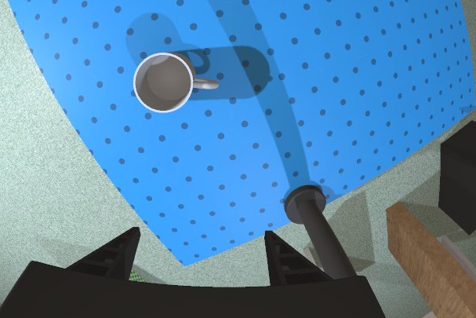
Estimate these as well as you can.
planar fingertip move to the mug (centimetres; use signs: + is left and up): 8.2, 3.3
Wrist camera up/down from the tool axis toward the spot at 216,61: up
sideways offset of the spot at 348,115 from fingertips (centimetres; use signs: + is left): -25.0
